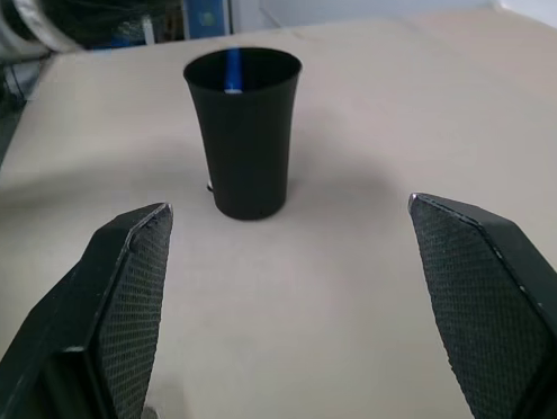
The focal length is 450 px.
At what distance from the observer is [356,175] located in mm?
387

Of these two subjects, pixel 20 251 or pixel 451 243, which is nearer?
pixel 451 243

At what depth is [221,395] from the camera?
0.232 meters

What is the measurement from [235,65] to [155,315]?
0.277 m

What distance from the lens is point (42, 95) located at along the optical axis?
1.863 feet

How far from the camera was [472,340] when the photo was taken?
0.079 metres

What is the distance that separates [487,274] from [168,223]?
6.5cm

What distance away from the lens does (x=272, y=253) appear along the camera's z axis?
1.036 ft

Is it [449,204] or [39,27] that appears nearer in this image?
[449,204]

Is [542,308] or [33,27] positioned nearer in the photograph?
[542,308]

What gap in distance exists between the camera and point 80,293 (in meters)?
0.064

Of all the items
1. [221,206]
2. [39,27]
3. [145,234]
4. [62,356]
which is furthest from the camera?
[221,206]

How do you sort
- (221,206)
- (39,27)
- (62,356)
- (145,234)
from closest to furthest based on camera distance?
(62,356)
(145,234)
(39,27)
(221,206)

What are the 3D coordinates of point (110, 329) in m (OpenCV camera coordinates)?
(-0.024, 0.017, 0.063)

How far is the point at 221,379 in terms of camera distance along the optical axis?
0.240 metres

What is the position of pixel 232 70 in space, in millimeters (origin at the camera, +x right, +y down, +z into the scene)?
(-35, -106, 332)

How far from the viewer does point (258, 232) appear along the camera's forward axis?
335mm

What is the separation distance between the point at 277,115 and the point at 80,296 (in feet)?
0.815

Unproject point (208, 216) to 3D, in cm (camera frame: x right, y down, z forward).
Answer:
(-5.5, 0.6, 34.9)

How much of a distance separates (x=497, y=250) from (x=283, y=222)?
0.272 meters

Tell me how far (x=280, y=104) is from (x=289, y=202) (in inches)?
3.70

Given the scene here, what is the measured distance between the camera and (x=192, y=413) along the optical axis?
0.224 meters

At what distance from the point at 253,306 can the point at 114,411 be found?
0.217m
